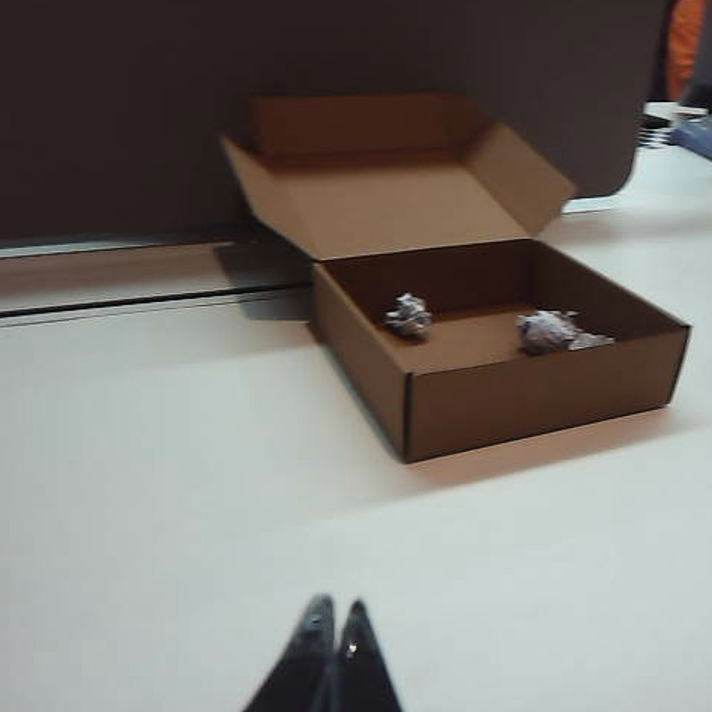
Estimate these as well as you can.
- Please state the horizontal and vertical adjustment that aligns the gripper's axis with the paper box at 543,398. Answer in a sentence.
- Move 9.2 cm to the right and 15.3 cm down.
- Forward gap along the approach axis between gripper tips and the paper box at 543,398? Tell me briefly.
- About 29.7 cm.
